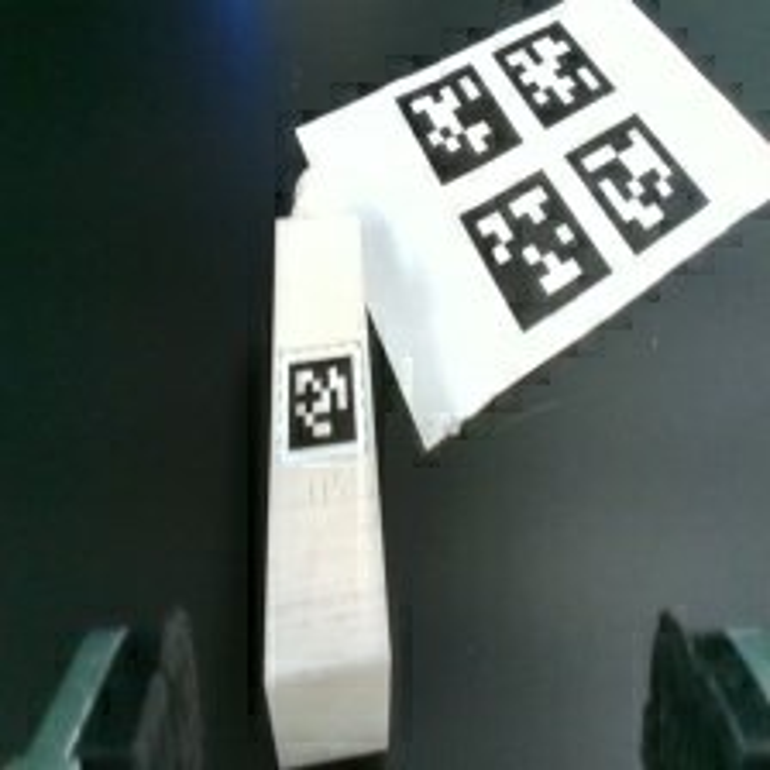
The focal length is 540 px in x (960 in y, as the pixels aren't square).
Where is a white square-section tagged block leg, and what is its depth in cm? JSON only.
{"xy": [328, 641], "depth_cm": 13.3}
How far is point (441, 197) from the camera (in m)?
0.252
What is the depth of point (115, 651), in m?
0.075
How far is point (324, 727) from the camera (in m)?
0.141
